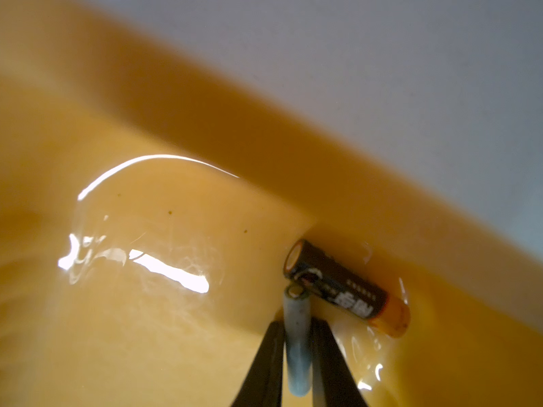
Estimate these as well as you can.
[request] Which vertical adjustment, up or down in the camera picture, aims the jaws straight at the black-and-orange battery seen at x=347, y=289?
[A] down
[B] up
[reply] [B]
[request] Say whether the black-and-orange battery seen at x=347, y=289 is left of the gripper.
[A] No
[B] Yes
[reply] [A]
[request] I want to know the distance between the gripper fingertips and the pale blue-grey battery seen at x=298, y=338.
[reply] 0.011 metres.
